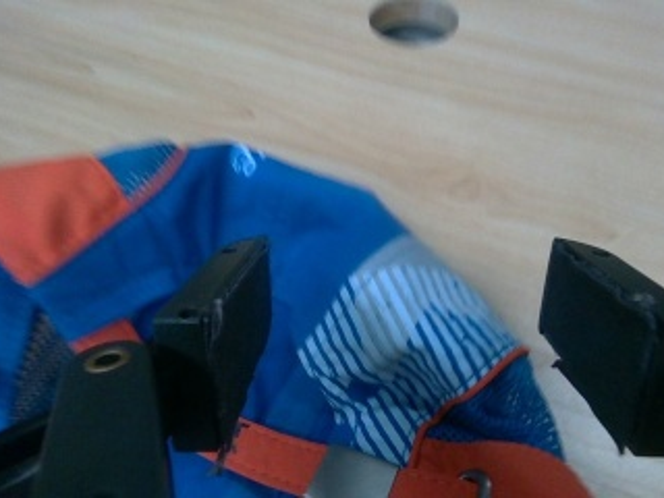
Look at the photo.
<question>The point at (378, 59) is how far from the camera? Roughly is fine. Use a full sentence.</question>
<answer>In camera coordinates, the point at (378, 59) has a depth of 231 mm.</answer>
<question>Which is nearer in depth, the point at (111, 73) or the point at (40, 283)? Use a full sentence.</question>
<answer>In the depth comparison of the point at (111, 73) and the point at (40, 283), the closer one is the point at (40, 283).</answer>
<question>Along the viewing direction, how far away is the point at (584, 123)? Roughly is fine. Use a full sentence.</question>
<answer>Relative to the camera, the point at (584, 123) sits at a depth of 196 mm.</answer>
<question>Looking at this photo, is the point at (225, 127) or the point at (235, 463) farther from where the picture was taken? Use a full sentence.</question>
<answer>In terms of distance to the camera, between the point at (225, 127) and the point at (235, 463) the larger belongs to the point at (225, 127).</answer>
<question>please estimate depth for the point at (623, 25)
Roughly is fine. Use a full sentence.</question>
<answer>The point at (623, 25) is at a depth of 232 mm.</answer>
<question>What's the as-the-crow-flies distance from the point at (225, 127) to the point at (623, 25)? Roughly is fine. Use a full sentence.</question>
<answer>A straight line from the point at (225, 127) to the point at (623, 25) would be 218 mm long.</answer>
